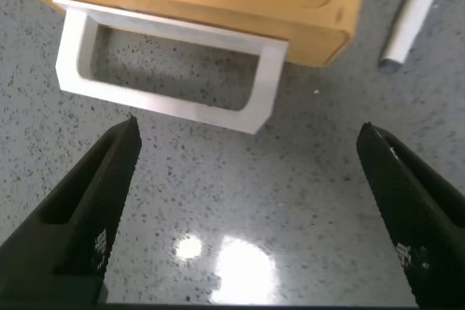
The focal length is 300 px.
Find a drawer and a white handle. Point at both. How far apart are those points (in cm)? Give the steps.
Drawer: at (297, 7), depth: about 14.8 cm
White handle: at (88, 15), depth: about 19.6 cm
Offset in the image plane: about 12.6 cm
Depth offset = 19.6 - 14.8 = 4.8 cm
Distance = sqrt(offset in the image plane^2 + depth offset^2) = sqrt(12.6^2 + 4.8^2) = 13.5 cm
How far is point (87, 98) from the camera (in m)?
0.241
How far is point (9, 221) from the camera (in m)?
0.249
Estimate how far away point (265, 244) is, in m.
0.228
